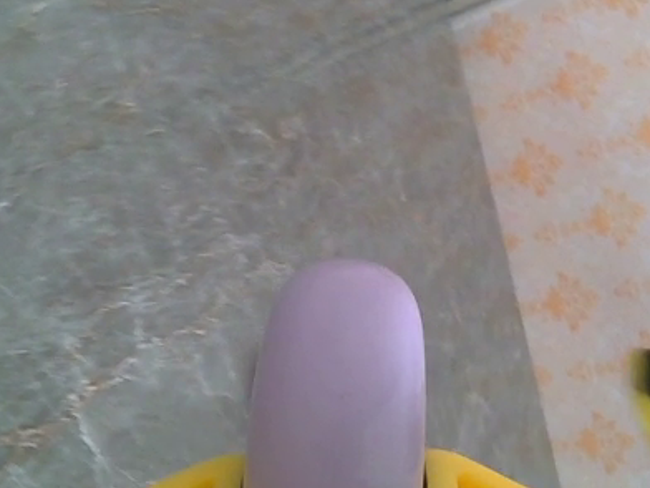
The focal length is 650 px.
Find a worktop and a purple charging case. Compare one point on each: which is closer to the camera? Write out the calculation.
Worktop: at (52, 183), depth ≈ 20.3 cm
Purple charging case: at (335, 400), depth ≈ 6.7 cm
Depths: 6.7 < 20.3
Answer: purple charging case
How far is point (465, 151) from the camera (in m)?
0.581
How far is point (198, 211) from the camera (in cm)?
25.9
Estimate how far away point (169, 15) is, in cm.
27.1
